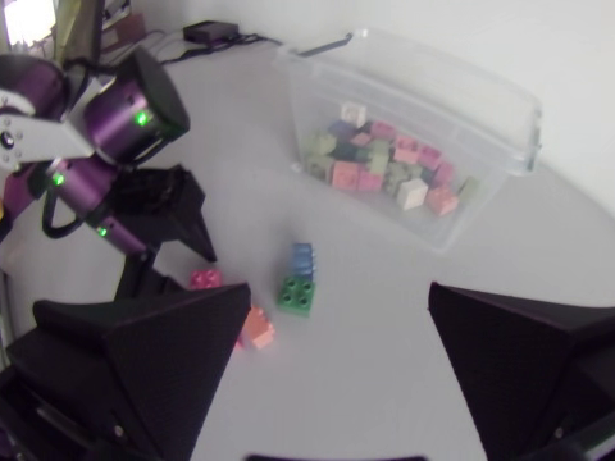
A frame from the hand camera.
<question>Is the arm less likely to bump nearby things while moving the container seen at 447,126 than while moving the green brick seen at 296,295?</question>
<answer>no</answer>
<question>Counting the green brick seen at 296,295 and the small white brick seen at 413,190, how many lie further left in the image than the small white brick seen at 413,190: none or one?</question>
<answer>one</answer>
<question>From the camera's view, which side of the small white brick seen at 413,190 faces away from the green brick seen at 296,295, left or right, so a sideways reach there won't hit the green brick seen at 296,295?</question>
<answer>right</answer>
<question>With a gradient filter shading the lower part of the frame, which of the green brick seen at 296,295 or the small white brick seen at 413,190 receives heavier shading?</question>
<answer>the green brick</answer>
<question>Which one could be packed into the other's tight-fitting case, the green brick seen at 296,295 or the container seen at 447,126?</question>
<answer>the green brick</answer>
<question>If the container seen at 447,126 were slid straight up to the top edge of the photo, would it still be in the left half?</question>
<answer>no</answer>
